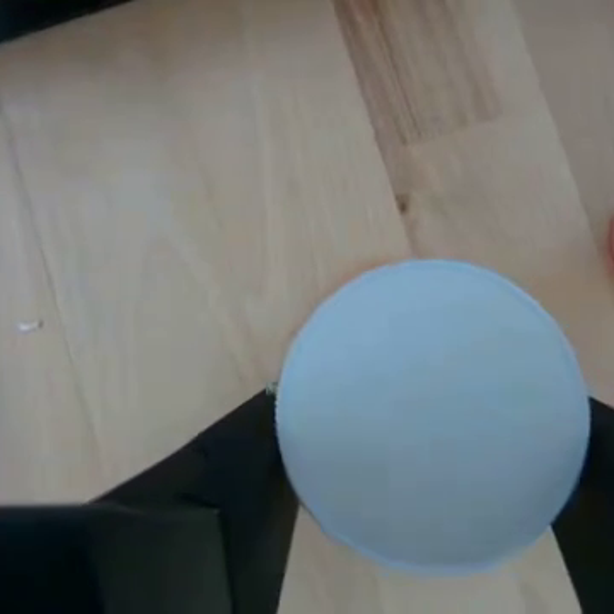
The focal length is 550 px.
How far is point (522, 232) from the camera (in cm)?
14.7
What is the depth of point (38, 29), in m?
0.15
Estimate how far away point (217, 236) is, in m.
0.15
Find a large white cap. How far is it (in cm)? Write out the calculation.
Pixel: (432, 411)
Endpoints: (277, 417), (589, 417)
Span in pixels = 589 - 277 = 312 px
Physical span ≈ 4.5 cm
Distance = focal length · physical span / span in pixels = 550 · 4.5 / 312 = 7.9 cm
